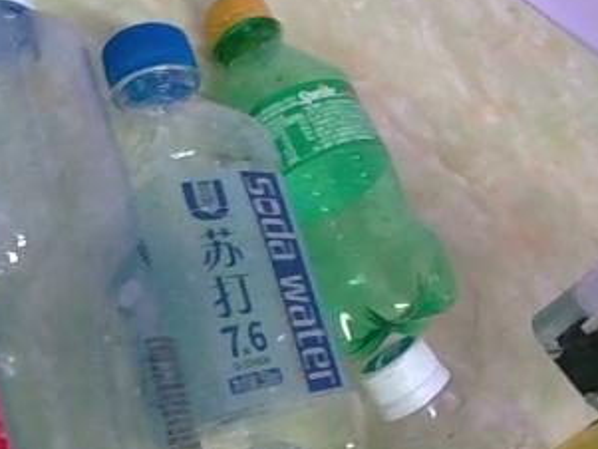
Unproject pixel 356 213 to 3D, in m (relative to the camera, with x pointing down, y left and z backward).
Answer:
(-0.004, -0.021, -0.288)

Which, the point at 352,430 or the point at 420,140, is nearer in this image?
the point at 352,430

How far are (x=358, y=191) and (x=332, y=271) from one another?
1.25 inches

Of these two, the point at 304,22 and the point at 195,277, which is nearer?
the point at 195,277

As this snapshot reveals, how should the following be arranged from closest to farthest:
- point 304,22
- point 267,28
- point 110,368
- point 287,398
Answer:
point 110,368 < point 287,398 < point 267,28 < point 304,22

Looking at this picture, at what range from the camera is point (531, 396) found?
42.0 centimetres

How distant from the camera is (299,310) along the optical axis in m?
0.243

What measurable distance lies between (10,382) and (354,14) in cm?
33.5

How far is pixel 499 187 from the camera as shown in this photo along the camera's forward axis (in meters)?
0.495

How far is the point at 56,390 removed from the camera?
0.622ft

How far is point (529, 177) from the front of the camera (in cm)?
53.0

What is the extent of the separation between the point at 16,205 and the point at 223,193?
0.063 meters

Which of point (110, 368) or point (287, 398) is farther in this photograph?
point (287, 398)

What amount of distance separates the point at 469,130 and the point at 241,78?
8.72 inches

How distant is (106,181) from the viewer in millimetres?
226

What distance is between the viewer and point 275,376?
8.88 inches

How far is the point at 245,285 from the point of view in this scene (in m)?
0.233

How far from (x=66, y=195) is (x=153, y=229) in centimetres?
2.8

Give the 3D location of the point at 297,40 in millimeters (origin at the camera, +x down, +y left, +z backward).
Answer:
(-93, 1, -412)

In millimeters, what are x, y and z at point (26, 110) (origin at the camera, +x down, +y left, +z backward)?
(-31, 74, -221)

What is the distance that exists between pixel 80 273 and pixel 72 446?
46 mm

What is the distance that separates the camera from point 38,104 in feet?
0.736

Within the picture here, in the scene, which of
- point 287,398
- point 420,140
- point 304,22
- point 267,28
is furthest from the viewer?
point 420,140
